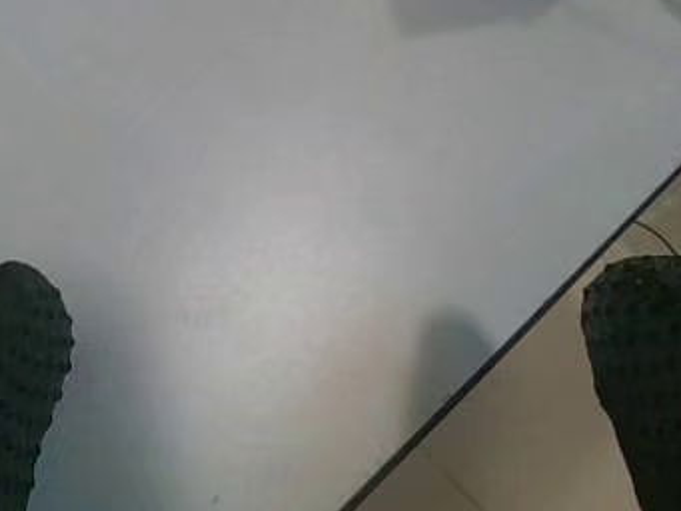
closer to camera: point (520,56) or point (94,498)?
point (94,498)
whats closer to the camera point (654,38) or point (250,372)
point (250,372)
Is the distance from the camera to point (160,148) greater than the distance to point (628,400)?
yes
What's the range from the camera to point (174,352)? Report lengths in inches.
approximately 4.4 in
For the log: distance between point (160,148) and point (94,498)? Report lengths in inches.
approximately 2.3 in
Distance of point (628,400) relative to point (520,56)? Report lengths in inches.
approximately 4.6 in
